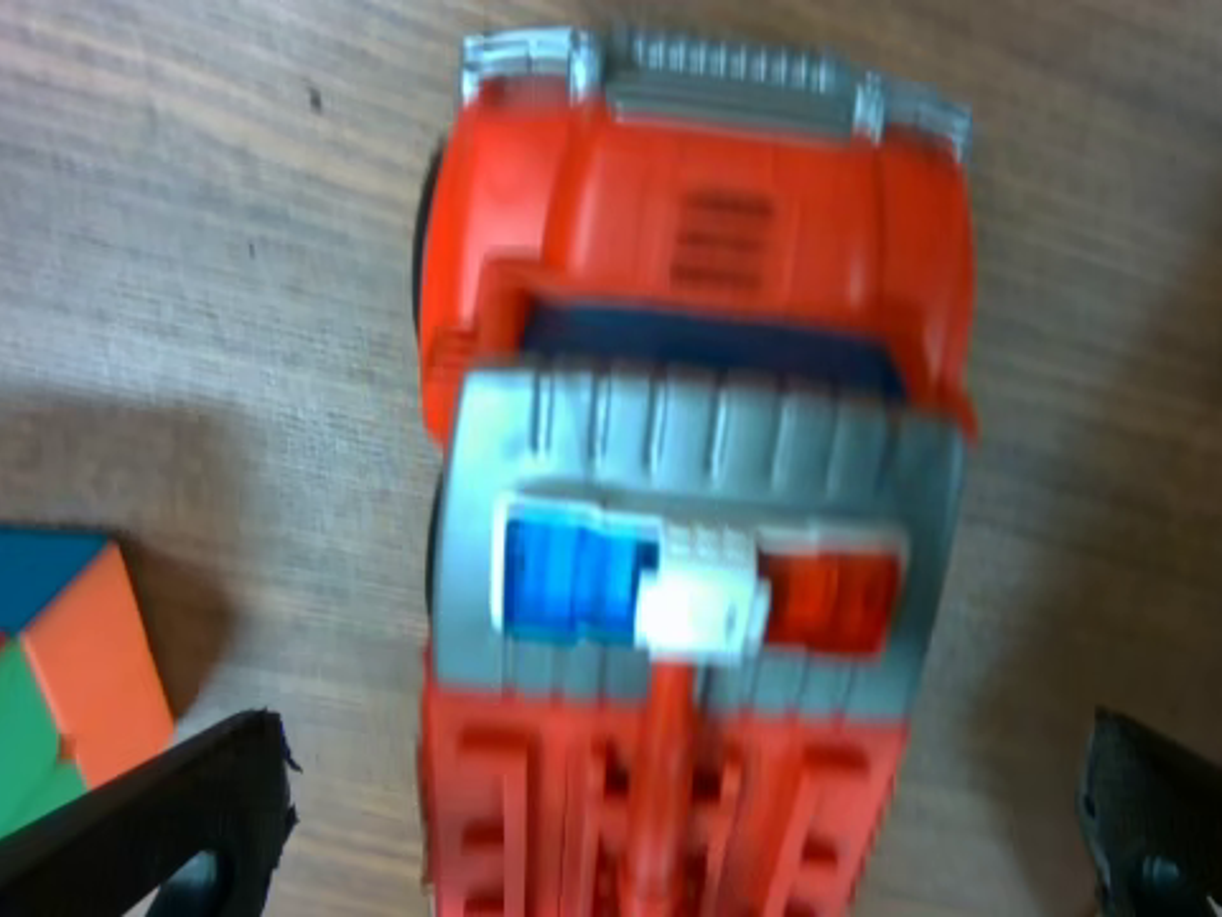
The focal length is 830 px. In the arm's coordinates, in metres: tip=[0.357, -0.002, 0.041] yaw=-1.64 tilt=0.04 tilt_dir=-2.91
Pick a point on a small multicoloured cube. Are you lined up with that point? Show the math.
Small multicoloured cube: at (16, 686)
Going straight down, the gripper lands at: (680, 753)
Offset right in the image ≈ -0.095 m
Offset up in the image ≈ -0.011 m (as if seen from straight overhead; perspective puts the point's pixel above the landing spot)
Image right, in the arm's axes = (cos(yaw), sin(yaw)) = (cos(-1.64), sin(-1.64)) = (-0.069, -0.998)
Image up, in the arm's axes = (-sin(yaw), cos(yaw)) = (0.998, -0.069)
Move = offset right × image right + offset up × image up = -0.095 × (-0.069, -0.998) + (-0.011) × (0.998, -0.069) = (-0.004, 0.096) m
Target = tip + move = (0.357, -0.002) + (-0.004, 0.096) = (0.353, 0.094) m
Distance to move = √((-0.004)² + 0.096²) = 0.096 m
Lined up (within 0.02 m)? 0.096 ≥ 0.02, so no
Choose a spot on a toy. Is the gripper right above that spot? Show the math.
Toy: at (696, 217)
Going straight down, the gripper lands at: (680, 753)
Offset right in the image ≈ 0.001 m
Offset up in the image ≈ 0.059 m
Image right, in the arm's axes = (cos(yaw), sin(yaw)) = (cos(-1.64), sin(-1.64)) = (-0.069, -0.998)
Image up, in the arm's axes = (-sin(yaw), cos(yaw)) = (0.998, -0.069)
Move = offset right × image right + offset up × image up = 0.001 × (-0.069, -0.998) + 0.059 × (0.998, -0.069) = (0.059, -0.005) m
Target = tip + move = (0.357, -0.002) + (0.059, -0.005) = (0.416, -0.007) m
Distance to move = √(0.059² + (-0.005)²) = 0.059 m
Lined up (within 0.02 m)? 0.059 ≥ 0.02, so no
